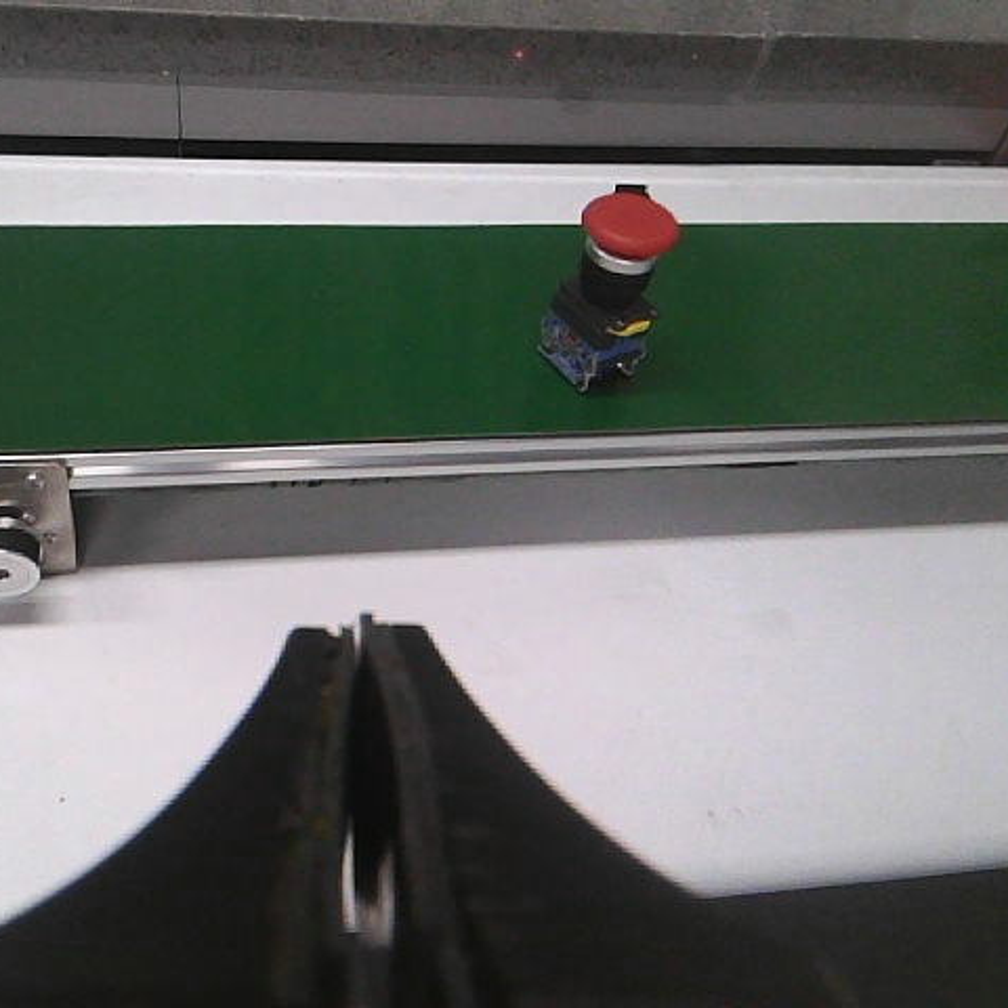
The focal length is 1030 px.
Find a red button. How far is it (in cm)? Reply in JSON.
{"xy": [628, 225], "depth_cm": 39.8}
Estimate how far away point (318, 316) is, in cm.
46.0
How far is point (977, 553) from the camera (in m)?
0.49
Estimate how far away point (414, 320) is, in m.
0.46
